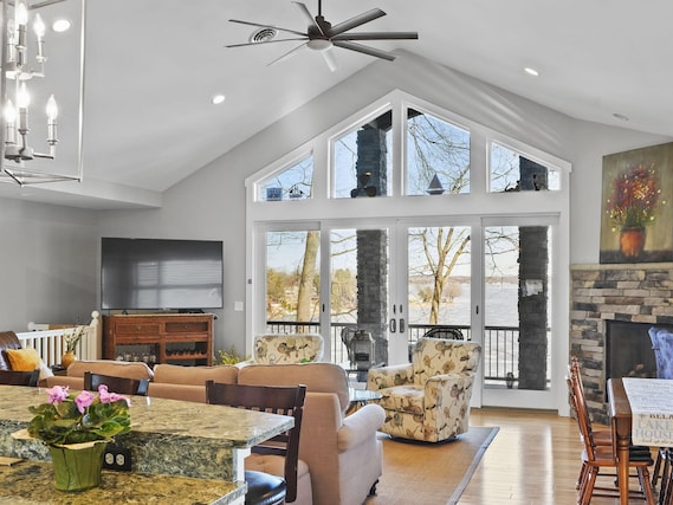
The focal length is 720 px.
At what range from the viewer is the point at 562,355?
7.70 metres

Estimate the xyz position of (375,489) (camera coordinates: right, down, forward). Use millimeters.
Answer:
(272, 1647, 5028)

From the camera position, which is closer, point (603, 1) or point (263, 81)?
point (603, 1)

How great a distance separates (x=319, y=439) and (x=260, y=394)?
1141 millimetres

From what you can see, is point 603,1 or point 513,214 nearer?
point 603,1

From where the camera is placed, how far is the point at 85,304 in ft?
31.2

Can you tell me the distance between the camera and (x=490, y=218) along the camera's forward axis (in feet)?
26.6

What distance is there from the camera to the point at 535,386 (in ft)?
25.9

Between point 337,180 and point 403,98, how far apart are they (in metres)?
1.25

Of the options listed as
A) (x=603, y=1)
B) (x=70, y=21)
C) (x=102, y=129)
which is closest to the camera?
(x=603, y=1)

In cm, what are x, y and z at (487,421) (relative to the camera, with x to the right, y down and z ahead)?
(155, 173, 738)

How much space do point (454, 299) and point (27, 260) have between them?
197 inches

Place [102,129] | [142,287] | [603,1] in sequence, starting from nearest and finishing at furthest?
[603,1] < [102,129] < [142,287]

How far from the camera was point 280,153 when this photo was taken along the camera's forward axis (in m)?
8.99

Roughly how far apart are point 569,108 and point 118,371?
16.8 ft

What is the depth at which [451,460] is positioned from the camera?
5.87 m

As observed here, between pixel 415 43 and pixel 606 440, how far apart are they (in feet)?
15.6

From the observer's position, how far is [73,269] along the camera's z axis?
9.31m

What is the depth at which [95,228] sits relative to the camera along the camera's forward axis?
9716mm

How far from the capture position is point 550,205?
25.4ft

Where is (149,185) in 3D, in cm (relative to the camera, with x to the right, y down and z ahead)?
(-235, -85, 913)

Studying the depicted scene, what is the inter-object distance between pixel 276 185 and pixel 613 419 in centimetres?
581

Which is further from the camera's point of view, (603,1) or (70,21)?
(70,21)
